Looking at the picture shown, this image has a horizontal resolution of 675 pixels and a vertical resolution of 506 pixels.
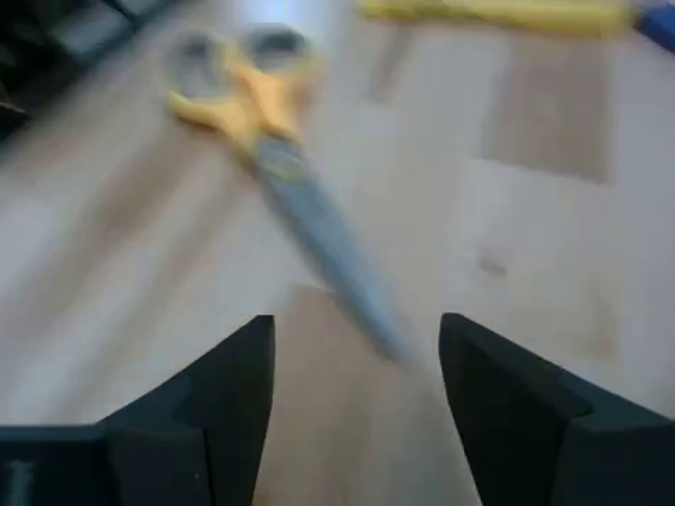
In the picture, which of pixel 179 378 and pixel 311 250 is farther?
pixel 311 250

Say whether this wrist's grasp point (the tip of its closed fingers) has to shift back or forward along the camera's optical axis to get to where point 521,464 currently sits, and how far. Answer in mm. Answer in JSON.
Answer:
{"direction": "back", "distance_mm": 38}

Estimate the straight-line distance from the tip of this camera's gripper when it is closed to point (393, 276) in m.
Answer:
0.048

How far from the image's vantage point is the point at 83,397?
5.00 inches

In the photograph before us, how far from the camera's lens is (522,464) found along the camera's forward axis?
2.78 inches

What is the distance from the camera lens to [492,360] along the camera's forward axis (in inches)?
3.12

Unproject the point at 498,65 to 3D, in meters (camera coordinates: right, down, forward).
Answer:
(0.083, -0.097, 0.240)

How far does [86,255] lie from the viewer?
0.533 ft

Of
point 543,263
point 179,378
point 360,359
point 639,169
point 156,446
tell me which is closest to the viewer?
point 156,446

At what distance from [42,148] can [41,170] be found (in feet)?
0.058

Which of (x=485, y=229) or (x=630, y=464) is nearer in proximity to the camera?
(x=630, y=464)

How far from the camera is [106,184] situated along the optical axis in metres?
0.187

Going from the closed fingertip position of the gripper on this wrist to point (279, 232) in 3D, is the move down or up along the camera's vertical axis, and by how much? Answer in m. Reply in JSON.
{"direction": "up", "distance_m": 0.027}

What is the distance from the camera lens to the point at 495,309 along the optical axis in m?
0.144

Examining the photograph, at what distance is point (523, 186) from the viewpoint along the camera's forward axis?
0.180 m

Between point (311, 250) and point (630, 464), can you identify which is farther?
point (311, 250)

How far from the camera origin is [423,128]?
0.206 metres

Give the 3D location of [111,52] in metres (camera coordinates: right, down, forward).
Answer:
(-0.123, -0.109, 0.237)

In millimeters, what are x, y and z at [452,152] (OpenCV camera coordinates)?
(48, -42, 195)

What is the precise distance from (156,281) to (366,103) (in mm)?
131

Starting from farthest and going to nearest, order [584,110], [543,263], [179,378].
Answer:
[584,110] > [543,263] > [179,378]

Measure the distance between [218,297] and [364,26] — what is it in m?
0.205

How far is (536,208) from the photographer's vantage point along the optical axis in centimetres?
17.2

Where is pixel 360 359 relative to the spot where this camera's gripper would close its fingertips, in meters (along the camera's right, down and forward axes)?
(0.004, 0.012, 0.024)

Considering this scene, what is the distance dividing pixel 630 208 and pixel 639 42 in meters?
0.134

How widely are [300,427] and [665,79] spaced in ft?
0.777

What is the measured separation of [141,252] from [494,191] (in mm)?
135
